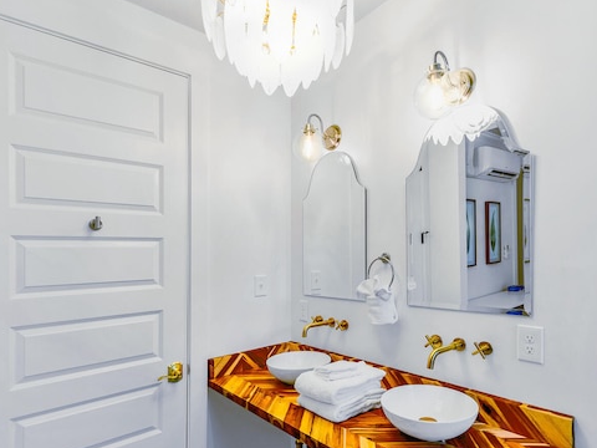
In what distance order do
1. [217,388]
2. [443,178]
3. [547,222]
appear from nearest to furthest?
[547,222]
[443,178]
[217,388]

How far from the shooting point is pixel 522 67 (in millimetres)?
1245

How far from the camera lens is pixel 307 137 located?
6.68 ft

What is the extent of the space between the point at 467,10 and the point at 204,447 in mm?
2178

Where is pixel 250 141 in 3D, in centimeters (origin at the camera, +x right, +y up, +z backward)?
(-25, 43, -205)

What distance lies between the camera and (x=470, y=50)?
139 centimetres

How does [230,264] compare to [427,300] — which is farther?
[230,264]

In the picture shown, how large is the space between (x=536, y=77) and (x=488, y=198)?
1.36 ft

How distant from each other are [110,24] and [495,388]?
2.04 meters

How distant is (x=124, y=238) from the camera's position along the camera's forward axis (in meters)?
1.67

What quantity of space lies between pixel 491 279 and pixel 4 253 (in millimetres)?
1701

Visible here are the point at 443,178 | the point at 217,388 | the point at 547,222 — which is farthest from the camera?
the point at 217,388

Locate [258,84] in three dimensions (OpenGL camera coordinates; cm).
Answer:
(-21, 73, -205)

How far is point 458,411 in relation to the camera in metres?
1.30

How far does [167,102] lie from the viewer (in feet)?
5.85

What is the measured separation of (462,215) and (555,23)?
26.6 inches

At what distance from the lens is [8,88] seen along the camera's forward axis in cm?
143

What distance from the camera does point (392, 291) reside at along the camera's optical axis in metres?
1.65

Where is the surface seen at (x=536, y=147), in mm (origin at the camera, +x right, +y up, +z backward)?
(773, 248, -1214)

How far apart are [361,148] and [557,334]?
109cm

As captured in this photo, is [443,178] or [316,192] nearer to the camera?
[443,178]

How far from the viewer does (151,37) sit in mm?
1747

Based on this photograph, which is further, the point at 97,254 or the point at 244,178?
the point at 244,178
